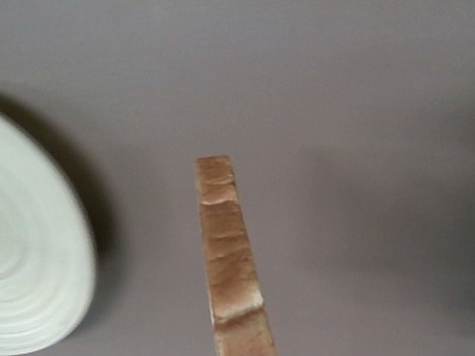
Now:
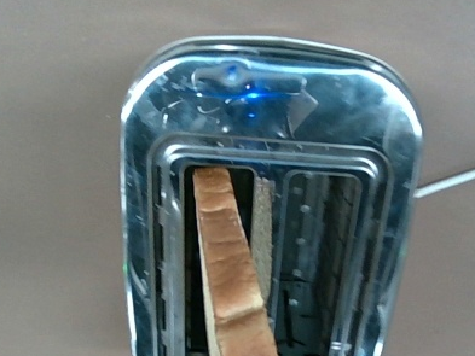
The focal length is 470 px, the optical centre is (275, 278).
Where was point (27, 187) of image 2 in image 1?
[443, 180]
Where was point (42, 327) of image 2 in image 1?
[413, 317]
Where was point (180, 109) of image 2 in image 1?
out of view
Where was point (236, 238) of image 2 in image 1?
moved
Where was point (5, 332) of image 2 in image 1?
[375, 321]
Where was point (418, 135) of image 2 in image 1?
out of view
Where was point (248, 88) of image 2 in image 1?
out of view
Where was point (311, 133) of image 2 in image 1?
out of view
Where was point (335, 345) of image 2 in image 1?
out of view
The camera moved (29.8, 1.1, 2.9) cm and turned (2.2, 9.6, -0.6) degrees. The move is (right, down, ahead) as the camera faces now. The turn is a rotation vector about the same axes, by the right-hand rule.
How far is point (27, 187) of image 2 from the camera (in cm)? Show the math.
Same point in image 1: (443, 180)
Lens distortion: small
Corrected for the turn = (443, 180) rotated by (-2.2, -9.6, 0.6) degrees = (358, 204)
Shift in x = 358 − 27 = 331 px
Pixels from centre = 358 − 275 = 83 px
Depth = (focal length × move right − pixels from centre × move ahead) ÷ shift = (470 × 29.8 − 83 × 2.9) ÷ 331 = (14006 − 240.7) ÷ 331 = 13765.3 ÷ 331 = 41.6 cm
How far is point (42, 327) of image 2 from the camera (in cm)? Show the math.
Same point in image 1: (413, 317)
Lens distortion: small
Corrected for the turn = (413, 317) rotated by (-2.2, -9.6, 0.6) degrees = (331, 335)
Shift in x = 331 − 42 = 289 px
Pixels from centre = 331 − 275 = 56 px
Depth = (focal length × move right − pixels from centre × move ahead) ÷ shift = (470 × 29.8 − 56 × 2.9) ÷ 289 = (14006 − 162.4) ÷ 289 = 13843.6 ÷ 289 = 47.9 cm
